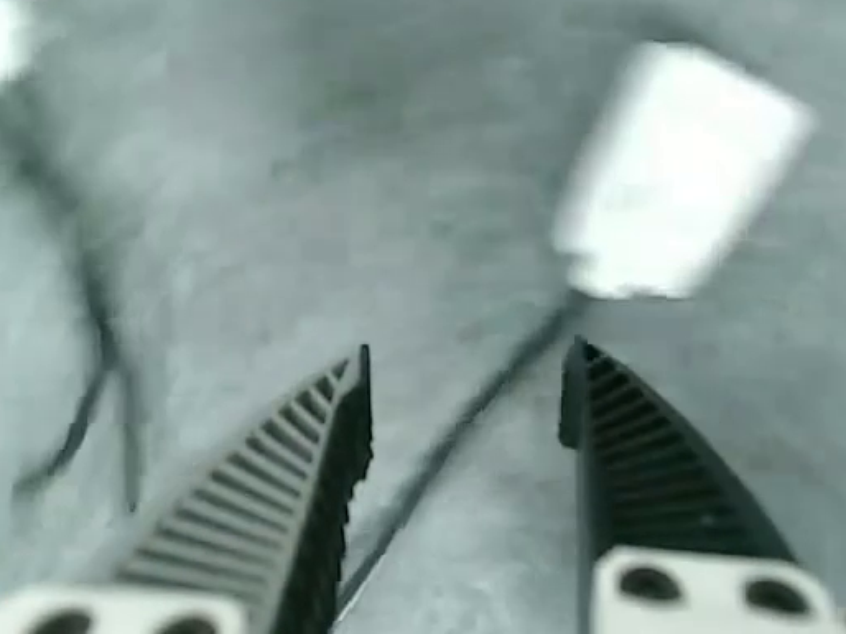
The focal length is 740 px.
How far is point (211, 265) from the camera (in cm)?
19.0
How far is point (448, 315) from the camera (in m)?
0.187
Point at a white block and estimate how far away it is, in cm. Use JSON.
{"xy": [680, 172], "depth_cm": 15.5}
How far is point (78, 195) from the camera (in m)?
0.188
